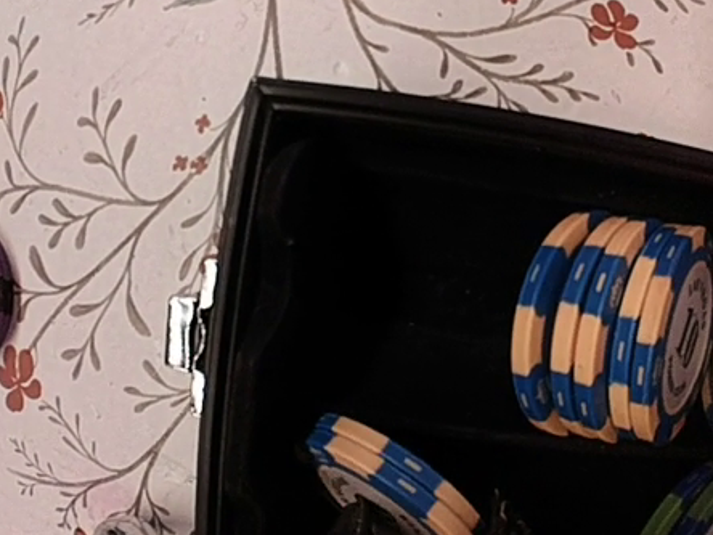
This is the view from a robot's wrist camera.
Q1. What distance separates the point at (98, 40) from the camera, in millimeters?
A1. about 125 mm

Q2. Checking: how far is the point at (538, 320) from the point at (84, 530), in millimeters?
A2. about 134 mm

Q3. Verify: the point at (71, 392) has smaller depth from the camera than the point at (472, 416).
A3. no

Q4. Please report the distance between the lens and the point at (538, 320). Measure in millimeters.
A4. about 77 mm

Q5. Taking depth into account, what's the distance between the point at (98, 40) and the point at (71, 392), in millimeters?
A5. about 91 mm

Q6. Answer this for the image: the point at (283, 95) closer to the camera than the point at (84, 530)?
A6. yes

